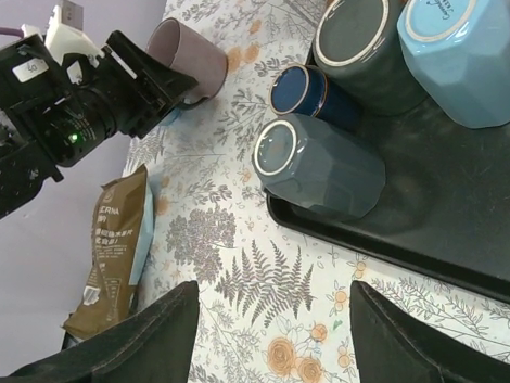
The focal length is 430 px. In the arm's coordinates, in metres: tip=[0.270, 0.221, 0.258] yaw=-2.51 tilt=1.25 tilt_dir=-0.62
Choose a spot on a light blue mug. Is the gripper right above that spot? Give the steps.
Light blue mug: pixel (463, 21)
Going straight down, the gripper lands at: (493, 318)
Gap right in the image ≈ 0.037 m, after correcting for the viewing angle (in raw pixels, the point is left of the landing spot)
Gap up in the image ≈ 0.174 m
Image right, in the arm's axes = (cos(yaw), sin(yaw)) = (cos(-2.51), sin(-2.51)) = (-0.807, -0.590)
Image up, in the arm's axes = (-sin(yaw), cos(yaw)) = (0.590, -0.807)
Move = gap right · image right + gap up · image up = 0.037 · (-0.807, -0.590) + 0.174 · (0.590, -0.807) = (0.073, -0.162) m
Target = tip + move = (0.270, 0.221) + (0.073, -0.162) = (0.343, 0.059) m
Length of the move = √(0.073² + (-0.162)²) = 0.178 m
Lined up (within 0.02 m)? 0.178 ≥ 0.02, so no
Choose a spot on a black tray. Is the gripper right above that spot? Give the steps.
Black tray: pixel (507, 213)
Going straight down, the gripper lands at: (493, 318)
Gap right in the image ≈ 0.020 m
Gap up in the image ≈ 0.080 m
Image right, in the arm's axes = (cos(yaw), sin(yaw)) = (cos(-2.51), sin(-2.51)) = (-0.807, -0.590)
Image up, in the arm's axes = (-sin(yaw), cos(yaw)) = (0.590, -0.807)
Move = gap right · image right + gap up · image up = 0.020 · (-0.807, -0.590) + 0.080 · (0.590, -0.807) = (0.031, -0.076) m
Target = tip + move = (0.270, 0.221) + (0.031, -0.076) = (0.301, 0.145) m
Length of the move = √(0.031² + (-0.076)²) = 0.082 m
Lined up (within 0.02 m)? 0.082 ≥ 0.02, so no
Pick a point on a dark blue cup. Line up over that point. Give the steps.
Dark blue cup: pixel (302, 89)
Going straight down, the gripper lands at: (493, 318)
Gap right in the image ≈ -0.114 m
Gap up in the image ≈ 0.205 m
Image right, in the arm's axes = (cos(yaw), sin(yaw)) = (cos(-2.51), sin(-2.51)) = (-0.807, -0.590)
Image up, in the arm's axes = (-sin(yaw), cos(yaw)) = (0.590, -0.807)
Move = gap right · image right + gap up · image up = -0.114 · (-0.807, -0.590) + 0.205 · (0.590, -0.807) = (0.213, -0.098) m
Target = tip + move = (0.270, 0.221) + (0.213, -0.098) = (0.483, 0.123) m
Length of the move = √(0.213² + (-0.098)²) = 0.234 m
Lined up before moving (within 0.02 m)? 0.234 ≥ 0.02, so no
